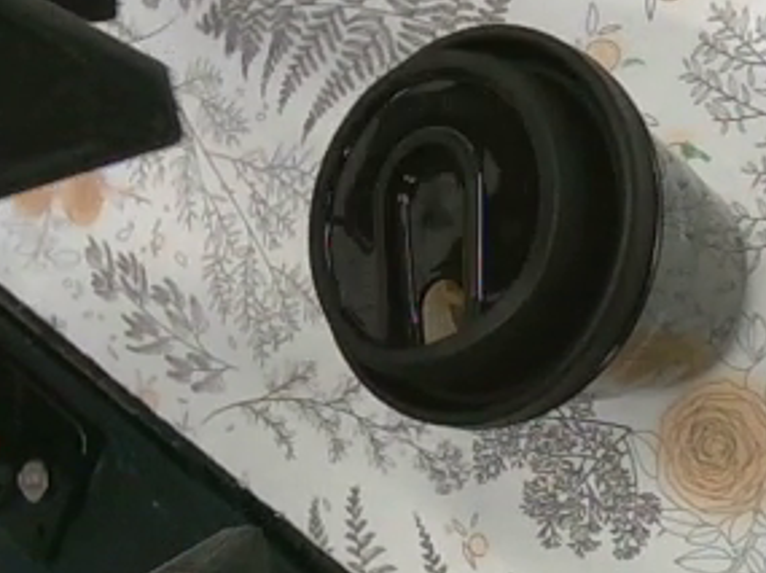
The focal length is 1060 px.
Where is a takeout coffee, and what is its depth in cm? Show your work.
Location: (517, 254)
Edge pixels: (468, 31), (562, 401)
Size in the image = sqrt((562 - 468)**2 + (401 - 31)**2) = 382 px
Physical size ~ 8.6 cm
Depth = focal length * physical size / size in the image = 1060 * 8.6 / 382 = 23.9 cm
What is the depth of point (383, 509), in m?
0.375
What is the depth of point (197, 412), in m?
0.426
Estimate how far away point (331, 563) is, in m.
0.394
